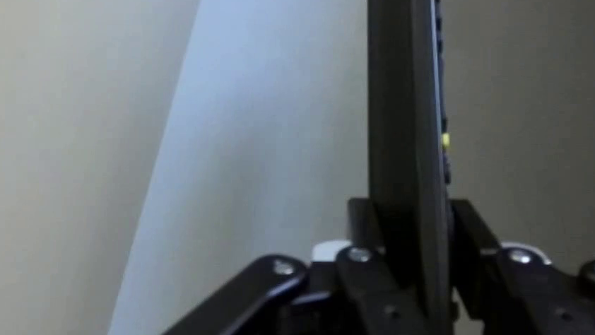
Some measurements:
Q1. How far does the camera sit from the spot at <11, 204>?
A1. It's roughly 0.181 meters from the lens.

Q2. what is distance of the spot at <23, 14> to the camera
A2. The depth is 0.163 meters.

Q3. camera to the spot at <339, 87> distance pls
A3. Somewhere near 0.335 meters.

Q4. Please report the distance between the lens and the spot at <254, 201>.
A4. The depth is 0.315 meters.

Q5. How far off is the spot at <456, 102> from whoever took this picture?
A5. Close to 0.337 meters.

